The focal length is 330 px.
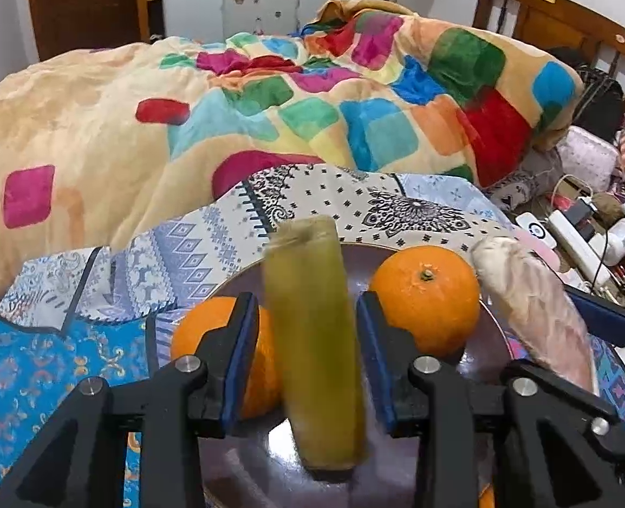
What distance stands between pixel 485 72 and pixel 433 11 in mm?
1434

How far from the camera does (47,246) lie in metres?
0.301

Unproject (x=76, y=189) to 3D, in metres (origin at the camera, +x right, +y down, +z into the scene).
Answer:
(-0.285, -0.070, 0.323)

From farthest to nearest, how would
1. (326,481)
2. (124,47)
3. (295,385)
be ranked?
1. (124,47)
2. (326,481)
3. (295,385)

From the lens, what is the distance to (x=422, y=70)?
57.8cm

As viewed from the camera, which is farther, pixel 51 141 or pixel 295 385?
pixel 51 141

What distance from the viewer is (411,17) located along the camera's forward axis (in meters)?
0.586

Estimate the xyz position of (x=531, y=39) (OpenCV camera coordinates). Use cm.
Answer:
(92.6, -85.8, 94.6)

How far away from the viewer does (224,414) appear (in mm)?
70

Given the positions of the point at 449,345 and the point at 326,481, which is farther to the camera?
the point at 449,345

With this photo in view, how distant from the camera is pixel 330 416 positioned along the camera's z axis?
0.117m

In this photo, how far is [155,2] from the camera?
1.251m

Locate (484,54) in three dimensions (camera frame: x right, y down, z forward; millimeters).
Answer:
(320, -354, 468)

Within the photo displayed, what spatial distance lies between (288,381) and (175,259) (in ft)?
0.768

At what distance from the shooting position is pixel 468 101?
0.522 meters

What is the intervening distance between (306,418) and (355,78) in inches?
21.76

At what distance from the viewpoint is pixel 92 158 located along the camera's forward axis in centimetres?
34.2

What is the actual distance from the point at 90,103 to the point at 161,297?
402mm

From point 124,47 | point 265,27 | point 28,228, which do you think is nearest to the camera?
point 28,228

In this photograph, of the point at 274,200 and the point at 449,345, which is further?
the point at 274,200

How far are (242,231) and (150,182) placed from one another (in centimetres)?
14.6

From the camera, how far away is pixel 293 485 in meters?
0.140

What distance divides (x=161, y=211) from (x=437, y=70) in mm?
571
